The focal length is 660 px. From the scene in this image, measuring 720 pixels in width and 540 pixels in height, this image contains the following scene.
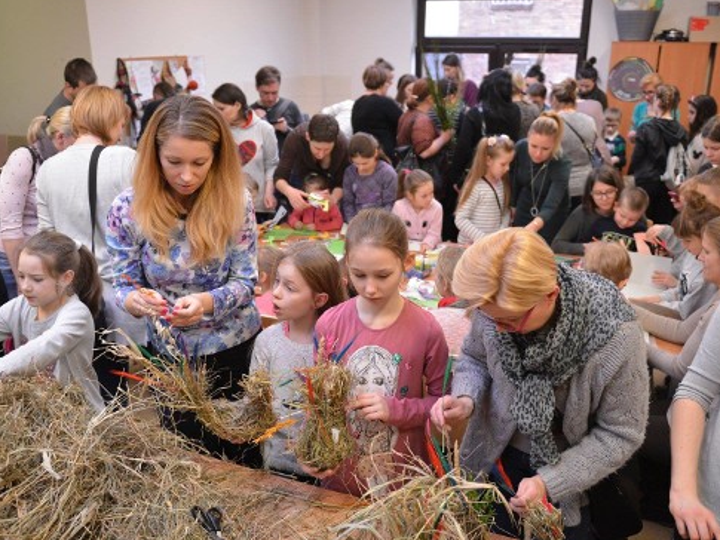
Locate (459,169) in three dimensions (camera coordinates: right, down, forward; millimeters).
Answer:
(782, -789, 5231)

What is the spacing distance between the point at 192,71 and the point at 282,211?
357 cm

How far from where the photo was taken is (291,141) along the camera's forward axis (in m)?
4.51

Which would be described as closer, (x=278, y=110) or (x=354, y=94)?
(x=278, y=110)

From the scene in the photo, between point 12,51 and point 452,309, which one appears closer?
point 452,309

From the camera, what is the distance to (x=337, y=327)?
1917 mm

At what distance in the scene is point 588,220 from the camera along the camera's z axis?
13.3 ft

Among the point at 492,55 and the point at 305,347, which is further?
the point at 492,55

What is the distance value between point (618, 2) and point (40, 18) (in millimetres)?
6500

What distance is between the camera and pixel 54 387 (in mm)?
1569

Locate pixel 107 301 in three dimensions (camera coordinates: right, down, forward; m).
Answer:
(-0.98, 0.12, 2.54)

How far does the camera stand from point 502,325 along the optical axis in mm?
1505

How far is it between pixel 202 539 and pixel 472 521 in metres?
0.49

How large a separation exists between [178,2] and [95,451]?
657cm

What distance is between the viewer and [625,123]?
8.51 m

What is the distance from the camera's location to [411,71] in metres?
9.43

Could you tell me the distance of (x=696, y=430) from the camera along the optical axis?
1553 mm

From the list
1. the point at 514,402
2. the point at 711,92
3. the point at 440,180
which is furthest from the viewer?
the point at 711,92

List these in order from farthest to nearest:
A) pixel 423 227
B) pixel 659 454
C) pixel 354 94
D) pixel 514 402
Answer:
pixel 354 94 → pixel 423 227 → pixel 659 454 → pixel 514 402

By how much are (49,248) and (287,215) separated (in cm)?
251

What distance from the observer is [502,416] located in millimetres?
1683

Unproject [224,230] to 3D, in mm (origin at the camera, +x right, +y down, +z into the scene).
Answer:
(-410, -119, 1999)

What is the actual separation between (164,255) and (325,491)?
87cm
